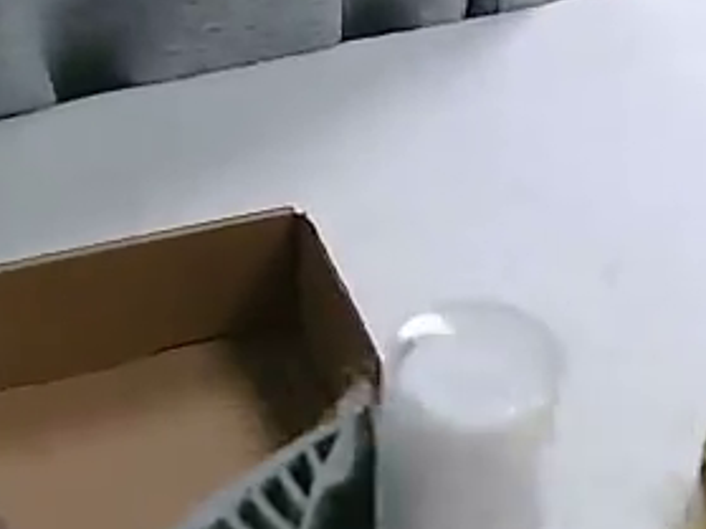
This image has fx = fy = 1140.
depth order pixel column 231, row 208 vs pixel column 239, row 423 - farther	Pixel column 231, row 208.
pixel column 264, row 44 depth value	21.0 in.
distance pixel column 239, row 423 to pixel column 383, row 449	10.6 in.
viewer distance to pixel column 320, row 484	4.5 in.
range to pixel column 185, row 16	19.8 in.
